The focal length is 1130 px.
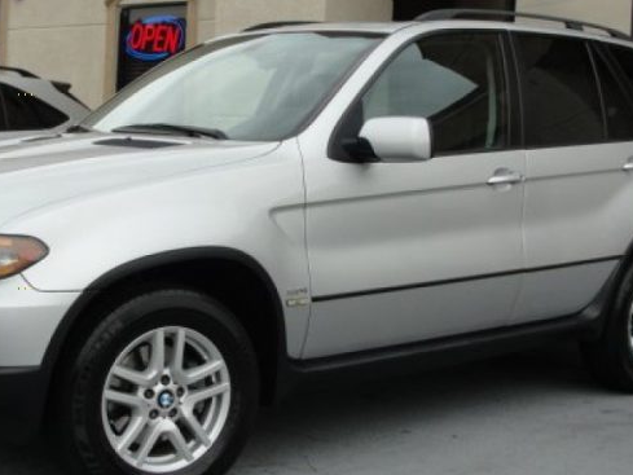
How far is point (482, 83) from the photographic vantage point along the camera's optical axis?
517 cm

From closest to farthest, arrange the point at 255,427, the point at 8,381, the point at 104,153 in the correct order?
the point at 8,381, the point at 104,153, the point at 255,427

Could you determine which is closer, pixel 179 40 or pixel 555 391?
pixel 555 391

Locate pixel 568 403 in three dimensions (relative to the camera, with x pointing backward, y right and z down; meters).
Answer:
(-5.77, 1.27, 0.84)

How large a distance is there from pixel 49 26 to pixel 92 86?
104cm

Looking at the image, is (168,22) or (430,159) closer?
(430,159)

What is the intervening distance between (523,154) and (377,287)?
3.62 ft

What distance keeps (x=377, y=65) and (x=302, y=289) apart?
1.04 metres

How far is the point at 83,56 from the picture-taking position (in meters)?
12.4

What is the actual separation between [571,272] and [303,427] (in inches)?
57.5

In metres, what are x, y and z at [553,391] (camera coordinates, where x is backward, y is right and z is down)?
(-6.01, 1.25, 0.81)

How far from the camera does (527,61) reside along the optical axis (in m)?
5.39

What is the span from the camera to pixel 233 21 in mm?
10112

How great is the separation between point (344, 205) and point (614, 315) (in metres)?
1.88

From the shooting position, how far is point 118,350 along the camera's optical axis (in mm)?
3830

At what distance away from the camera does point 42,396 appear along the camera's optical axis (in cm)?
370

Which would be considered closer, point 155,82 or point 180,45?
point 155,82

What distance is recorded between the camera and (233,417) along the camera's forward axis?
4.15 metres

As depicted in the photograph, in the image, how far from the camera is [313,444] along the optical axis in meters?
4.92

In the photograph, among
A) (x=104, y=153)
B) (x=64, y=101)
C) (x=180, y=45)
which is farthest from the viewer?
(x=180, y=45)

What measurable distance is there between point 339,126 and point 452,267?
81cm

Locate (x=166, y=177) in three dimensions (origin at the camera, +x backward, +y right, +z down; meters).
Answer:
(-4.04, -0.54, -0.21)

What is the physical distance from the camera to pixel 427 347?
4815 mm
